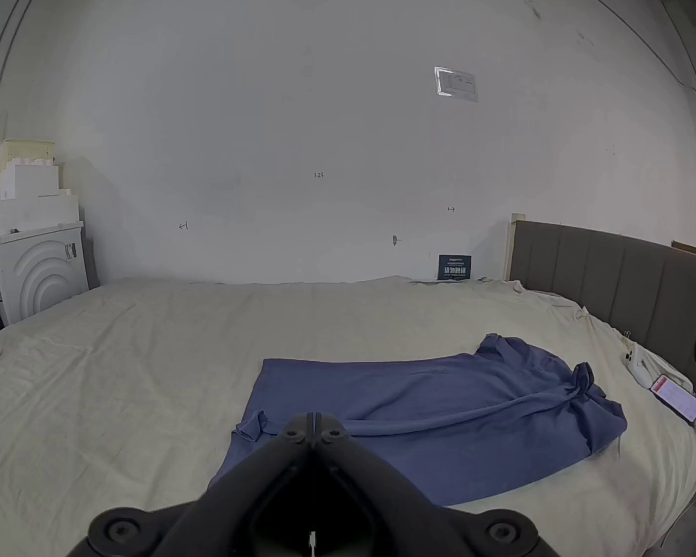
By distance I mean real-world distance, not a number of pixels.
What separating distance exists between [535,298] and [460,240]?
0.489 meters

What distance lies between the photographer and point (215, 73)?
977 millimetres

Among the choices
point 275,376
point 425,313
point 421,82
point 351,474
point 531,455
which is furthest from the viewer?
point 421,82

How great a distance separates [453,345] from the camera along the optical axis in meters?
0.597

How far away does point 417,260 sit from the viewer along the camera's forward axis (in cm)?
126.8

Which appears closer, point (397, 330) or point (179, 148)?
point (397, 330)

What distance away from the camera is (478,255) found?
128.9 centimetres

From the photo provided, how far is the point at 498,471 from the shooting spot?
26.7cm

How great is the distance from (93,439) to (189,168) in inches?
46.58

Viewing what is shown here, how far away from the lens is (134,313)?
69.1cm

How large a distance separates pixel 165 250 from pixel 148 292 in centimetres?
32.3

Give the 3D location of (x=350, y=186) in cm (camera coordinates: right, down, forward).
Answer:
(1.8, -40.0, 117.1)

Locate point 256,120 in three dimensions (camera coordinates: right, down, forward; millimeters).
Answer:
(-383, -708, 1062)

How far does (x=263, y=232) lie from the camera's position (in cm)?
118.0

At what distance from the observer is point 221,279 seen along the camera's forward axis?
120.5cm

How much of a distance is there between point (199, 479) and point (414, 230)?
119.6 centimetres

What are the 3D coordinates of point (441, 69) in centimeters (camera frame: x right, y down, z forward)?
(47.8, -100.7, 106.5)

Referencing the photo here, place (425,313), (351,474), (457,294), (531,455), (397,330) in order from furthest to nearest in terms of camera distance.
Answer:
(457,294)
(425,313)
(397,330)
(531,455)
(351,474)

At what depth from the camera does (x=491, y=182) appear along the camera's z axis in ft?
3.987

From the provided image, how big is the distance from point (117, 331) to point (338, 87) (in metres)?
1.254

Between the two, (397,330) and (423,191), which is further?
(423,191)

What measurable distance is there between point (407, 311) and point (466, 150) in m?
0.880
